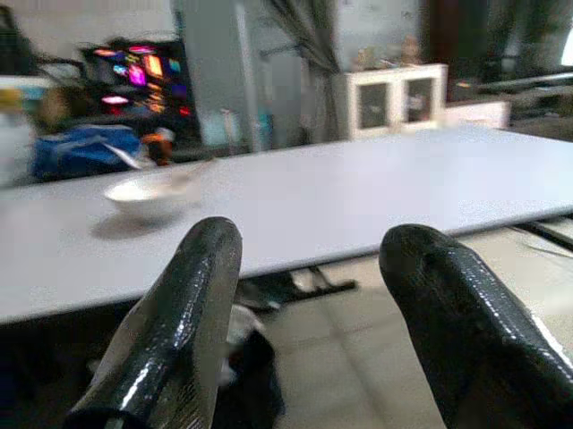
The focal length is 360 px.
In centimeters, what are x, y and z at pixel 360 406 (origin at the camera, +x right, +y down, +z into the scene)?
(19.2, 50.1, 93.3)

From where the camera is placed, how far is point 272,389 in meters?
0.898

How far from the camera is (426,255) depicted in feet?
0.265

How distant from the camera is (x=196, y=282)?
6.8 cm

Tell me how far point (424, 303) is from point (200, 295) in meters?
0.047

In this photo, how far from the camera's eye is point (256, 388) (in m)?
0.875

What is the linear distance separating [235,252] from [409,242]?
46 mm

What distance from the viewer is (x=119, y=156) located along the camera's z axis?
1037 millimetres

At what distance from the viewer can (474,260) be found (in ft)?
0.243

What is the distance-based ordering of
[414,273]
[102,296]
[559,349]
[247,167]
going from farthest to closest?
[247,167] > [102,296] > [414,273] > [559,349]

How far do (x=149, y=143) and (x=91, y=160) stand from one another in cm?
16.3

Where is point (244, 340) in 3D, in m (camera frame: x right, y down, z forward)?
(-0.105, 0.332, 0.932)

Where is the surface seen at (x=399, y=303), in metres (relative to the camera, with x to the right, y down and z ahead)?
(0.029, 0.023, 0.092)

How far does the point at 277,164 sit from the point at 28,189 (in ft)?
2.077

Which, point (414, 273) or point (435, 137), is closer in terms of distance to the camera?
point (414, 273)

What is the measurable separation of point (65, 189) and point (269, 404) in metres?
0.725

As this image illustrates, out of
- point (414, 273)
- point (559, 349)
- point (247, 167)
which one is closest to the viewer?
point (559, 349)

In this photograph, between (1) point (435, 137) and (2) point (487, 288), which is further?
(1) point (435, 137)

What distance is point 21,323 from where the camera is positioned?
0.388 metres

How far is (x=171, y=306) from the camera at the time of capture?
6.3 cm

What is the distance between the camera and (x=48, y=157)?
3.293 feet

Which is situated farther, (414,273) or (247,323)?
(247,323)

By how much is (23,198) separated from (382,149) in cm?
87.0
